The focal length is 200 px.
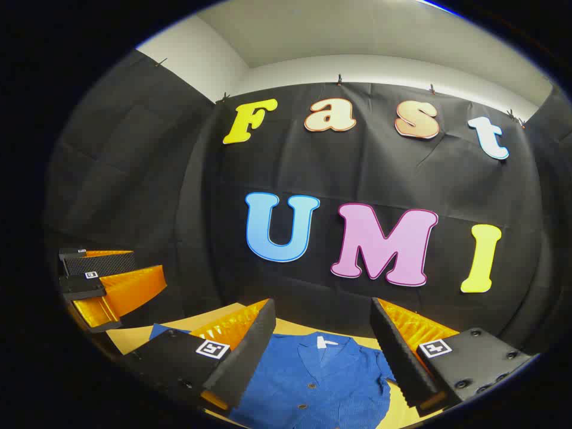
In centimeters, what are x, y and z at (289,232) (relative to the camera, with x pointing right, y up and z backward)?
(1.2, -8.0, -73.8)

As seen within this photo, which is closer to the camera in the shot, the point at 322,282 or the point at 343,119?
the point at 322,282

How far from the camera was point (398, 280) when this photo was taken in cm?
53.2

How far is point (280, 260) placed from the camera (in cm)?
73.7

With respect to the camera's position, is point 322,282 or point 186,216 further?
point 186,216

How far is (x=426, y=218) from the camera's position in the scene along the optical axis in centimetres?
51.9

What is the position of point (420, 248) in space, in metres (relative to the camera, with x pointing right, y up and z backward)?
(0.444, -0.131, -0.511)

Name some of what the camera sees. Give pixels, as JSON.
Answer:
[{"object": "garment", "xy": [321, 382]}]

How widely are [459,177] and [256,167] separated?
0.880m

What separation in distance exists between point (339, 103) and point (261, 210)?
0.718 m

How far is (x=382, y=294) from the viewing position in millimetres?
555

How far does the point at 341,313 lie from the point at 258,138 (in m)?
0.993

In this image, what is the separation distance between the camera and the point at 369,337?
0.557 m

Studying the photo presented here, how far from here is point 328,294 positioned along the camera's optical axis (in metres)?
0.651

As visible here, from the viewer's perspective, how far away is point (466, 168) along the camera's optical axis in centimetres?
47.4

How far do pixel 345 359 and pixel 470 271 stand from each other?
1.857 ft

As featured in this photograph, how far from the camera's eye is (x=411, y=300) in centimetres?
50.2
